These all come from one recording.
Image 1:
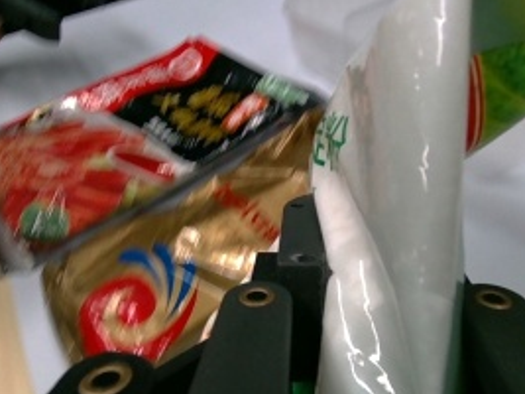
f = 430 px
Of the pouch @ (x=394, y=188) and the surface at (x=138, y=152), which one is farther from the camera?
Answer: Of the surface at (x=138, y=152) and the pouch @ (x=394, y=188), the one farther from the camera is the surface at (x=138, y=152).
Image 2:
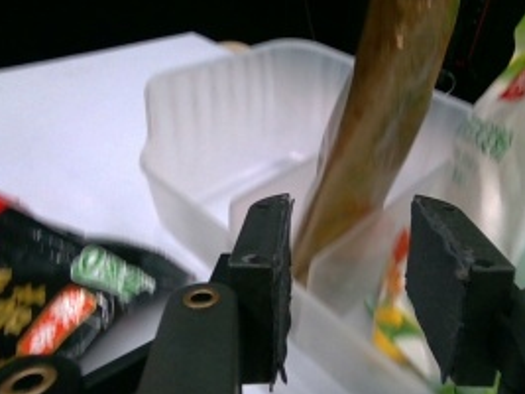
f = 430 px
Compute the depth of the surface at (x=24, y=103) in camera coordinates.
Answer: The estimated depth of the surface at (x=24, y=103) from the camera is 40.8 centimetres.
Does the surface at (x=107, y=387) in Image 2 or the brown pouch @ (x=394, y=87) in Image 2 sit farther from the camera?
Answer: Comparing how far the surface at (x=107, y=387) in Image 2 and the brown pouch @ (x=394, y=87) in Image 2 are from the camera, the farther is the brown pouch @ (x=394, y=87) in Image 2.
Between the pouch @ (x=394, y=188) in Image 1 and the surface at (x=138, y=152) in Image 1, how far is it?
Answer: The surface at (x=138, y=152) in Image 1 and the pouch @ (x=394, y=188) in Image 1 are 22.1 centimetres apart.
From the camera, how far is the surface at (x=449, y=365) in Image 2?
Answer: The camera sees the surface at (x=449, y=365) in Image 2 at a depth of 7.4 centimetres.
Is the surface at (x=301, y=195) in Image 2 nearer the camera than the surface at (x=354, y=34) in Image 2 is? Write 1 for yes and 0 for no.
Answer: 1
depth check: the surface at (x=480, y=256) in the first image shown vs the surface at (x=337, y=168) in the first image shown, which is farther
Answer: Checking the surface at (x=480, y=256) in the first image shown against the surface at (x=337, y=168) in the first image shown, the farther from the camera turns out to be the surface at (x=480, y=256) in the first image shown.
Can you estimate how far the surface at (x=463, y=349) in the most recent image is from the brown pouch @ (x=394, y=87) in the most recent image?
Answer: The straight-line distance between the brown pouch @ (x=394, y=87) in the most recent image and the surface at (x=463, y=349) in the most recent image is 8.5 centimetres.
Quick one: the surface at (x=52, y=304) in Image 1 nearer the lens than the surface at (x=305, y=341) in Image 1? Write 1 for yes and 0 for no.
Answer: 0
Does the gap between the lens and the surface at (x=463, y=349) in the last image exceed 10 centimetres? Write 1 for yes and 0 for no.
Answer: 0
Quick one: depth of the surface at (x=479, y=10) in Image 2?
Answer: The range from the camera to the surface at (x=479, y=10) in Image 2 is 153.9 centimetres.
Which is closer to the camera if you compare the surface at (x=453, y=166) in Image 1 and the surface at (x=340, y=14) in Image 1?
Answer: Between the surface at (x=453, y=166) in Image 1 and the surface at (x=340, y=14) in Image 1, the one more in the foreground is the surface at (x=453, y=166) in Image 1.
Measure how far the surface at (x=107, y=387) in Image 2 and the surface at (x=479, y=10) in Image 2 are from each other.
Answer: As the crow flies, the surface at (x=107, y=387) in Image 2 to the surface at (x=479, y=10) in Image 2 is 185.2 centimetres.
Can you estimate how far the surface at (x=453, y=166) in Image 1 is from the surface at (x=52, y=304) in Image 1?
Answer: The real-world distance between the surface at (x=52, y=304) in Image 1 and the surface at (x=453, y=166) in Image 1 is approximately 20.0 centimetres.
